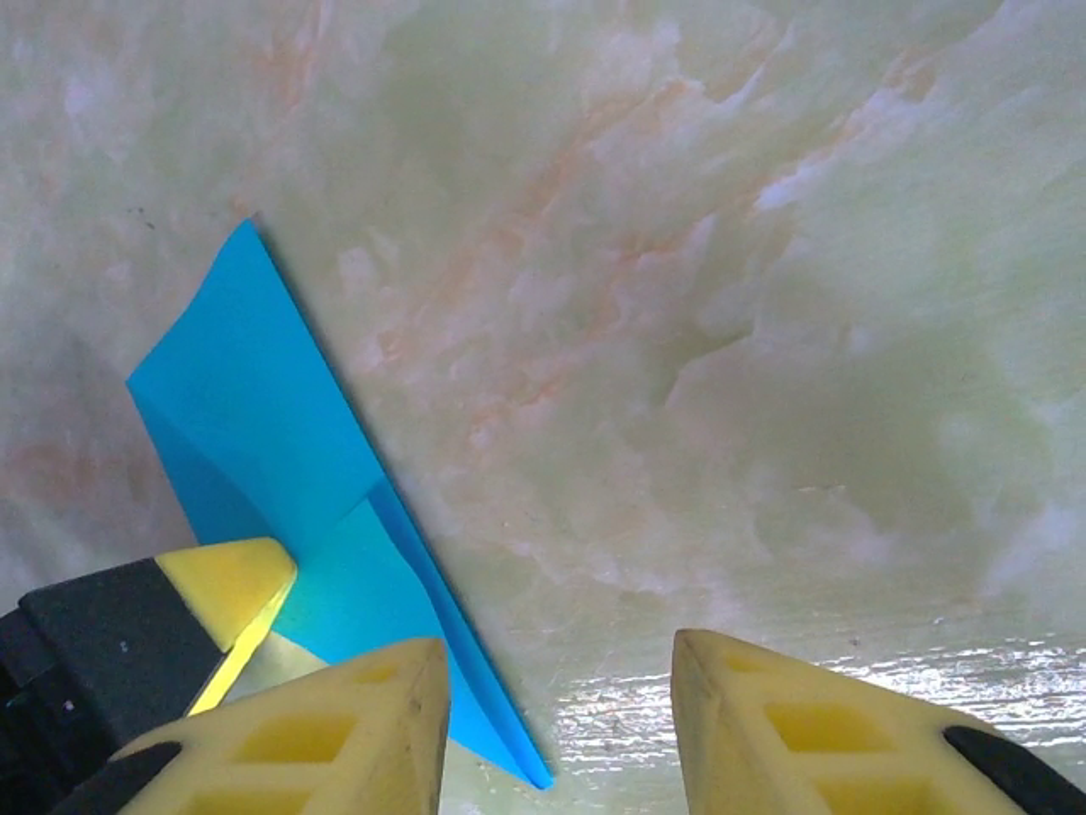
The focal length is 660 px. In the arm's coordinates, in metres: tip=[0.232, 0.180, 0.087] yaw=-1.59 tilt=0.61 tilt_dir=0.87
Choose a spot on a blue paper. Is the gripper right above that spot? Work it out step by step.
Blue paper: pixel (258, 437)
Spot straight below the gripper: (710, 538)
Gap right in the image ≈ -0.155 m
Gap up in the image ≈ 0.021 m
Image right, in the arm's axes = (cos(yaw), sin(yaw)) = (cos(-1.59), sin(-1.59)) = (-0.019, -1.000)
Image up, in the arm's axes = (-sin(yaw), cos(yaw)) = (1.000, -0.019)
Move = gap right × image right + gap up × image up = -0.155 × (-0.019, -1.000) + 0.021 × (1.000, -0.019) = (0.024, 0.155) m
Goal = tip + move = (0.232, 0.180) + (0.024, 0.155) = (0.256, 0.335) m
Distance to move = √(0.024² + 0.155²) = 0.157 m
Lined up (within 0.02 m)? 0.157 ≥ 0.02, so no
